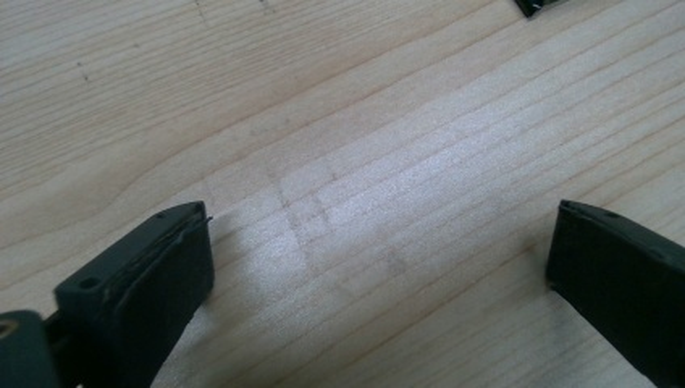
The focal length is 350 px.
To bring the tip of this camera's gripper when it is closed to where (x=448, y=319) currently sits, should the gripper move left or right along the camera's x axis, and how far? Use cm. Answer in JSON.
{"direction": "right", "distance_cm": 1.9}

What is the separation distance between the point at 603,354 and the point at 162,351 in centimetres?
10.7

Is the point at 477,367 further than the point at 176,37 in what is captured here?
No

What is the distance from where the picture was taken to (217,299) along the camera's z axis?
0.100 metres

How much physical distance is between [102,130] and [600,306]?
5.63 inches

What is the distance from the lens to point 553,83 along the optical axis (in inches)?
4.43

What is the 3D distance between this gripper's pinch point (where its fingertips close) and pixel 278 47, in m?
0.065

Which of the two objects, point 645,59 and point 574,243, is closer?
point 574,243

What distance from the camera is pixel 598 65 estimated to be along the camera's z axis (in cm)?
11.4

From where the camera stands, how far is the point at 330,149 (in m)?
0.109

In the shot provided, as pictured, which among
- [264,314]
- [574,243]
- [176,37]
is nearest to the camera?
[574,243]

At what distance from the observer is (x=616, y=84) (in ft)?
0.367

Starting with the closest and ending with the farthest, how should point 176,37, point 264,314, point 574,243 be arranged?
point 574,243 < point 264,314 < point 176,37

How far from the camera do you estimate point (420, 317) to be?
9.7 cm

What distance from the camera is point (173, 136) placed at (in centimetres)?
11.1

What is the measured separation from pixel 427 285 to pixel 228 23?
0.353 ft

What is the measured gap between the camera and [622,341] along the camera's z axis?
0.067 metres

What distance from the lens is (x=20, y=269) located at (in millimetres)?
102

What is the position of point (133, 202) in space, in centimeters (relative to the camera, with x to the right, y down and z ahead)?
(-6.4, 0.3, 10.6)

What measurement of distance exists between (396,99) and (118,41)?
0.097 metres

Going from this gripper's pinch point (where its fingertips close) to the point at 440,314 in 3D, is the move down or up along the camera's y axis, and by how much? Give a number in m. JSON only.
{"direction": "down", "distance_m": 0.026}

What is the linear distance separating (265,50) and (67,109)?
0.067 metres

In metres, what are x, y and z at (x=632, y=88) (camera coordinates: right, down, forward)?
(0.093, -0.034, 0.112)

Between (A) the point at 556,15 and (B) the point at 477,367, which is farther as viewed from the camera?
(A) the point at 556,15

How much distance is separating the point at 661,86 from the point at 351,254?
113mm

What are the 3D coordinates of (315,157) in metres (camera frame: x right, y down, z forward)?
(-0.008, -0.011, 0.108)

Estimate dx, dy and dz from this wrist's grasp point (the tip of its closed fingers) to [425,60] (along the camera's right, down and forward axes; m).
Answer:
(0.018, -0.052, 0.002)
